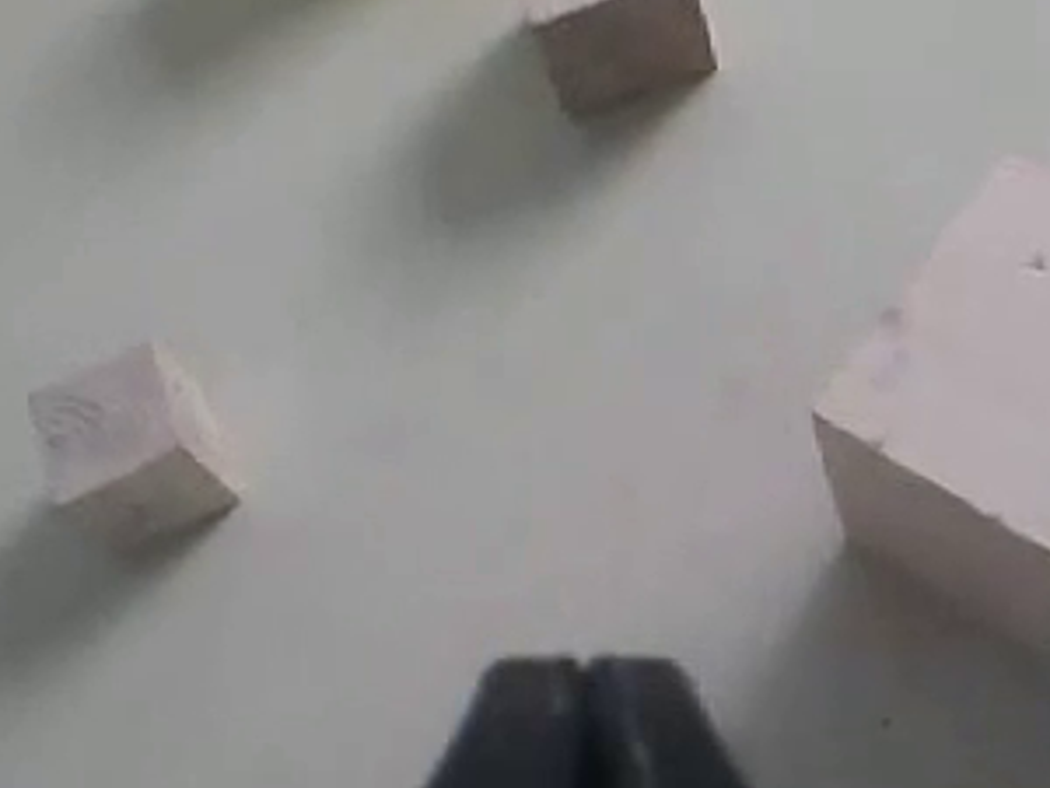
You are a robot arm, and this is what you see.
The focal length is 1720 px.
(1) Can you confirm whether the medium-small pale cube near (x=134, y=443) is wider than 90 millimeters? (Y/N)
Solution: N.
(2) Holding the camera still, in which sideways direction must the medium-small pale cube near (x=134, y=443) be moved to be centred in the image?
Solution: right
